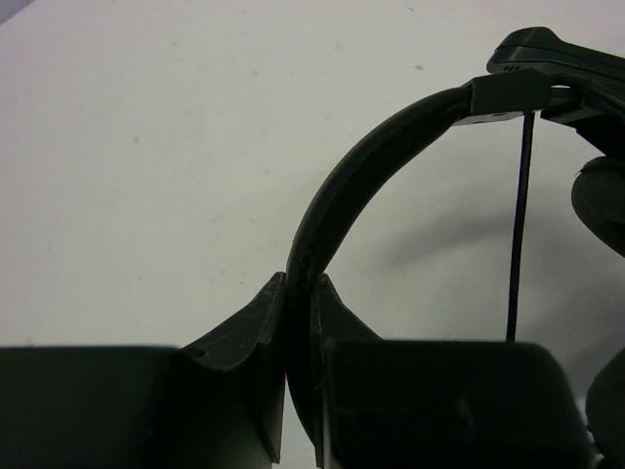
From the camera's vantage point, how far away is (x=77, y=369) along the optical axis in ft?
0.109

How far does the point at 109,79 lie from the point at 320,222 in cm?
38.3

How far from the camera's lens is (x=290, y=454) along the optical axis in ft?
0.881

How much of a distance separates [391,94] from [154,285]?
251mm

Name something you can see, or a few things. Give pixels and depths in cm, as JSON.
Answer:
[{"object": "earcup", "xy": [601, 195], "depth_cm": 13.0}, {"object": "thin curved headband", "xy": [361, 166], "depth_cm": 11.2}]

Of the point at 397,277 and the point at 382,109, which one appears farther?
the point at 382,109

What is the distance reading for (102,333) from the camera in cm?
34.5

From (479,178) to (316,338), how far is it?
0.685ft

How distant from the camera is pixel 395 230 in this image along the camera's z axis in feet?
0.872

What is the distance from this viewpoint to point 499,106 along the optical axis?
0.113m

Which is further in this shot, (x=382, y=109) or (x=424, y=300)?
(x=382, y=109)

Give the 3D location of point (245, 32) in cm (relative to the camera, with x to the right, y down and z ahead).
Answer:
(-6.2, -18.4, 33.7)

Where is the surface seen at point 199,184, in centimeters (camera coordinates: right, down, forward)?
(-10.0, -4.8, 33.1)

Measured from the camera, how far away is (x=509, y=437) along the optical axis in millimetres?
29

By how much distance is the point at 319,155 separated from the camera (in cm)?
29.4

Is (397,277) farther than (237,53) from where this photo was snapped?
No

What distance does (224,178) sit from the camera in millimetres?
323

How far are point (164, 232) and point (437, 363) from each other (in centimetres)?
33.6
